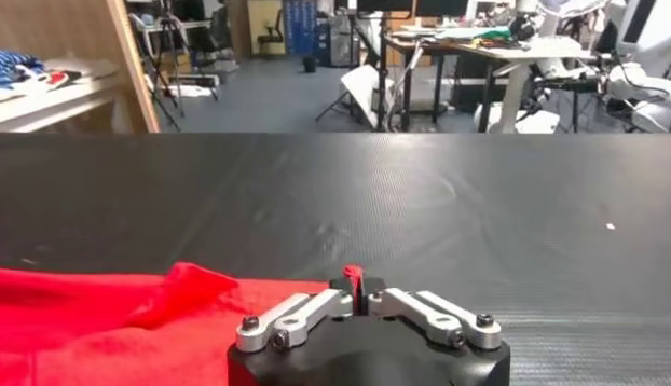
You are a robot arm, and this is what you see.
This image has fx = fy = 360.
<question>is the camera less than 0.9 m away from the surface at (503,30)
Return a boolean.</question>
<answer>false</answer>
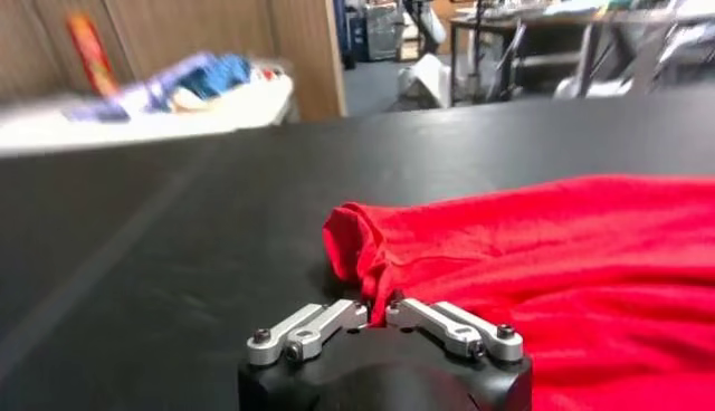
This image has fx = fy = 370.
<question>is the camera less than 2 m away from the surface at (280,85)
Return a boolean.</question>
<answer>true</answer>
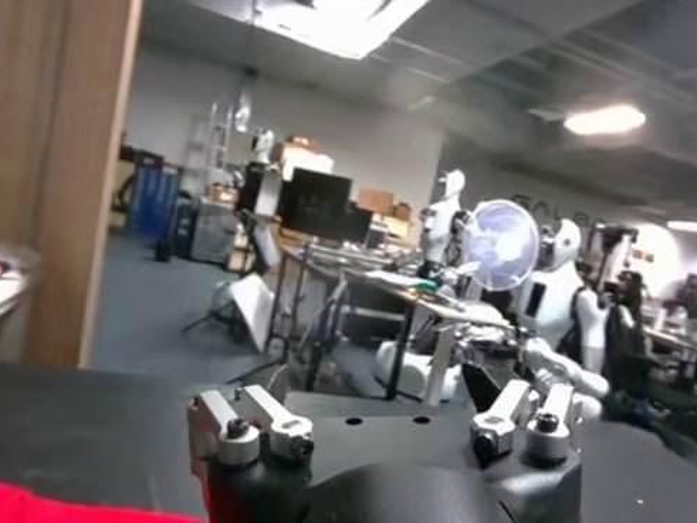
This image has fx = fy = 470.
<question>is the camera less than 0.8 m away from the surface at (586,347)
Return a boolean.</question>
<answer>false</answer>
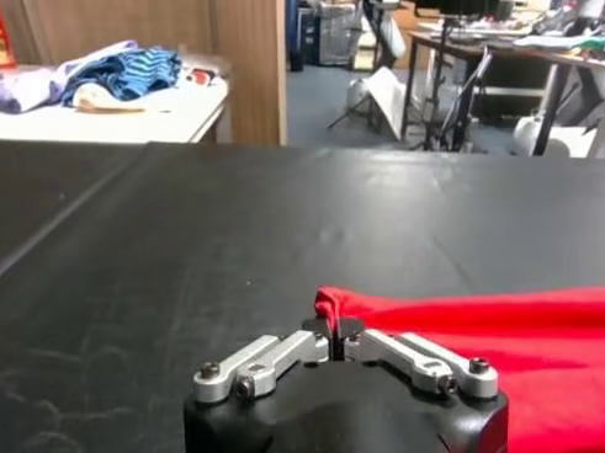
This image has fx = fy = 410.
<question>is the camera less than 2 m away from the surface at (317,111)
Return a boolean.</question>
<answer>false</answer>
